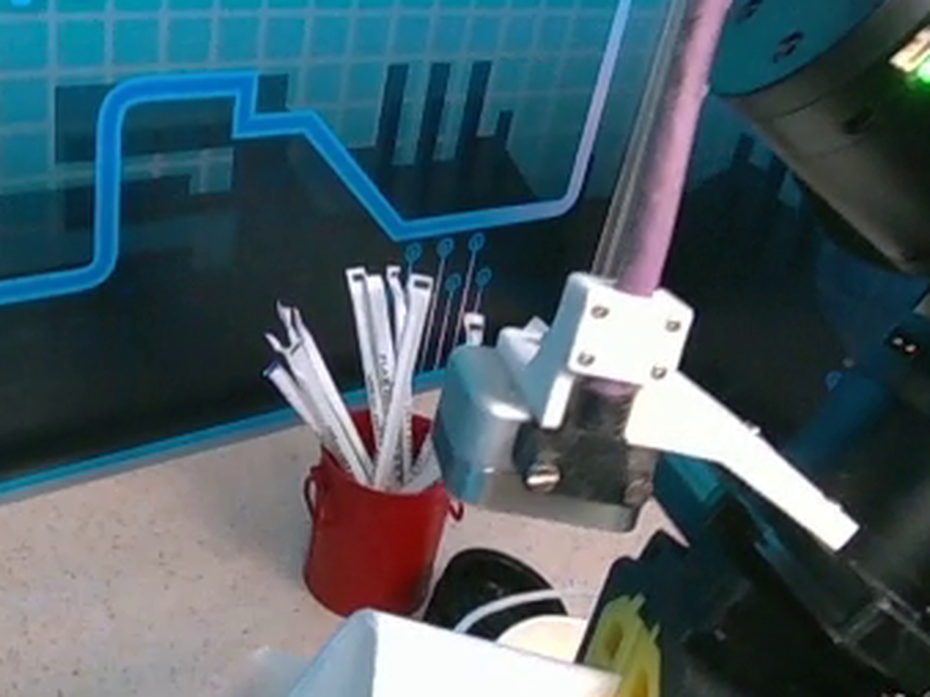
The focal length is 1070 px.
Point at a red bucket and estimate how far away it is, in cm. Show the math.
Position in the image: (374, 541)
Edges: (312, 527), (434, 561)
Size in pixels = sqrt((434 - 312)^2 + (561 - 527)^2) = 127 px
True size ≈ 8.5 cm
Distance = focal length * true size / size in pixels = 1070 * 8.5 / 127 = 71.6 cm
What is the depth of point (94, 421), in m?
0.831
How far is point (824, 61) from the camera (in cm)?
17.5
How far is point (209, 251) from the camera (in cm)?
81.2
